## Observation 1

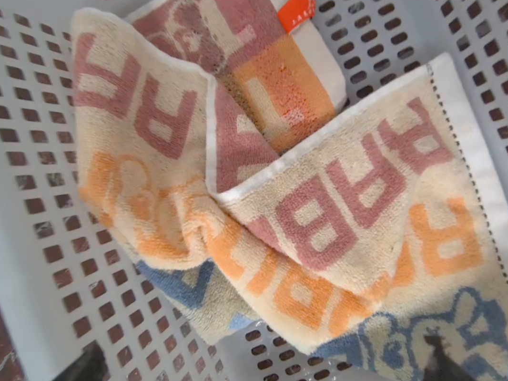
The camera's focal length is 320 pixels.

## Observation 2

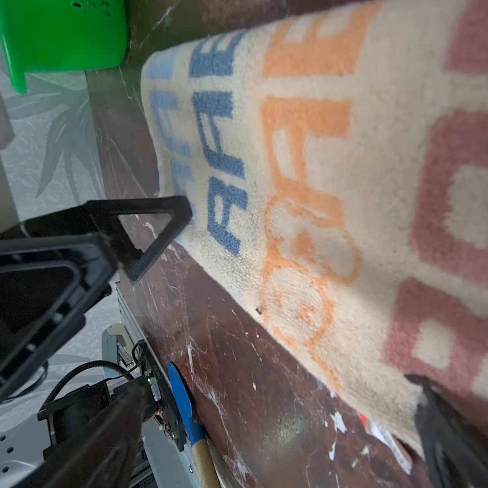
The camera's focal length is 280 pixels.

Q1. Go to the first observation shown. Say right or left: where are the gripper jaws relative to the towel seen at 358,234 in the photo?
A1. Left.

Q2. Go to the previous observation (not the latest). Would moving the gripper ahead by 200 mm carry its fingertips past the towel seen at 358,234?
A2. Yes.

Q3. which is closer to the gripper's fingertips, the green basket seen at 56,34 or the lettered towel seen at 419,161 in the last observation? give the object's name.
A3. The lettered towel.

